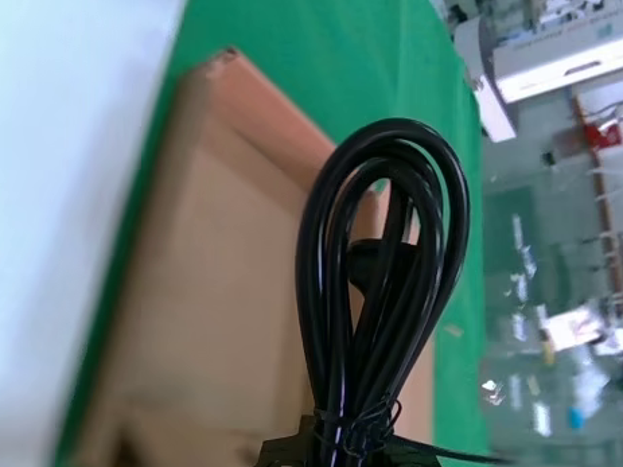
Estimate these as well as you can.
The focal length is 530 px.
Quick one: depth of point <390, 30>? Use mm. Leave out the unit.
671
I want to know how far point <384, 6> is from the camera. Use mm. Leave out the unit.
669
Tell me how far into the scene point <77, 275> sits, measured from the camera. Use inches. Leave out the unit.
10.1
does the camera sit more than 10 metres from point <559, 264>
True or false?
false
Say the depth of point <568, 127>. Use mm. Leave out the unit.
6592
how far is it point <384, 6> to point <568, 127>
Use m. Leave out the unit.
6.790
